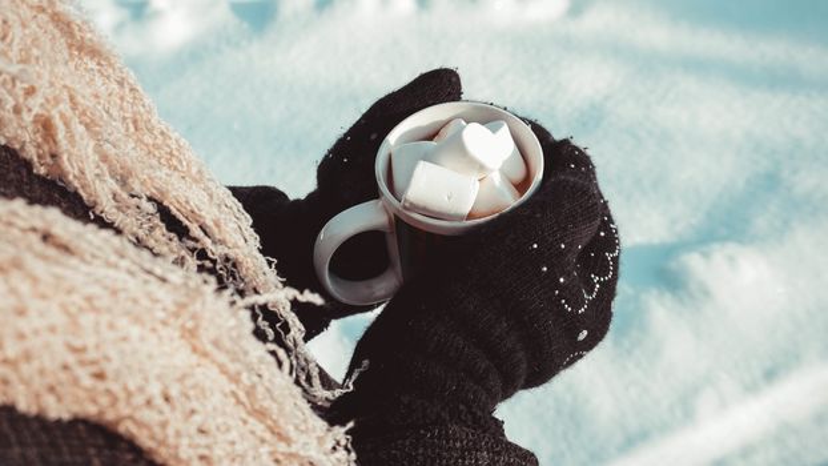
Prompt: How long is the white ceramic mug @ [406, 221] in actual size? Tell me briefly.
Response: It's about 12.6 cm long.

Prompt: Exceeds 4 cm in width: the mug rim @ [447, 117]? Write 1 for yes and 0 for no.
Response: 1

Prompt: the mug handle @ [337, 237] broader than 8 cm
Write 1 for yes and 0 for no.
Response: 0

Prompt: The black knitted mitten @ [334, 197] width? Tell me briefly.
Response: Best guess: 9.1 cm.

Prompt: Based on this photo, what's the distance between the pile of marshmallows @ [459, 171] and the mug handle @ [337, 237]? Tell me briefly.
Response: Straight line: 7.5 cm.

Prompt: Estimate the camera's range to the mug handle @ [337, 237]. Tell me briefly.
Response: Somewhere near 63.4 cm.

